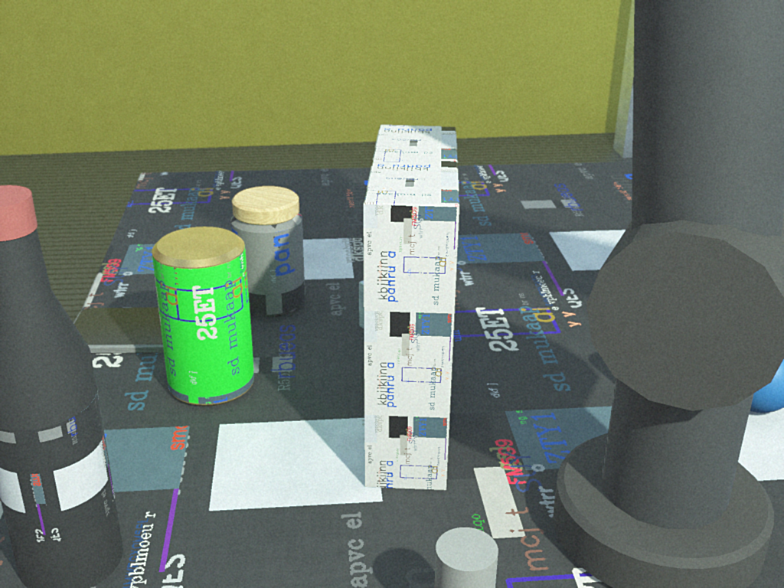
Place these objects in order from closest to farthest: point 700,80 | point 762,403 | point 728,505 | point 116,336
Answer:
point 700,80 < point 728,505 < point 762,403 < point 116,336

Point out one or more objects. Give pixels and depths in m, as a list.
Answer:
- jar (271,249): 0.777 m

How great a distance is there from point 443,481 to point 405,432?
4.6cm

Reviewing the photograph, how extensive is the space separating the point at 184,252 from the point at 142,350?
0.146 metres

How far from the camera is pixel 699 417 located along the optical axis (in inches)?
19.22

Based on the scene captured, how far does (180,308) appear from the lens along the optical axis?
648 millimetres

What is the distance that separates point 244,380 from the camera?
27.33 inches

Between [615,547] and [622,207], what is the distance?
1.992 feet

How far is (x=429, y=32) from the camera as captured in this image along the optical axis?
3.612 meters

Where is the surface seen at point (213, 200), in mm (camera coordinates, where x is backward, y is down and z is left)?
(-1061, -109, 207)

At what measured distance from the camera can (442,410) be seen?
57.6 cm

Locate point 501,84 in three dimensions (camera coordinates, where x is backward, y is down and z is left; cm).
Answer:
(-375.2, -85.9, -45.0)

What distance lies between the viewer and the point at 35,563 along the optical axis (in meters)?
0.511

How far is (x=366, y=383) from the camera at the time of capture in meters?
0.570

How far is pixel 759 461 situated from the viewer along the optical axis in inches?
25.06

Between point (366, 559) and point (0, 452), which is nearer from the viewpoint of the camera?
point (0, 452)

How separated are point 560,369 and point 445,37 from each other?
3084 millimetres

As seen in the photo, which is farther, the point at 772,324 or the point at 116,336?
the point at 116,336
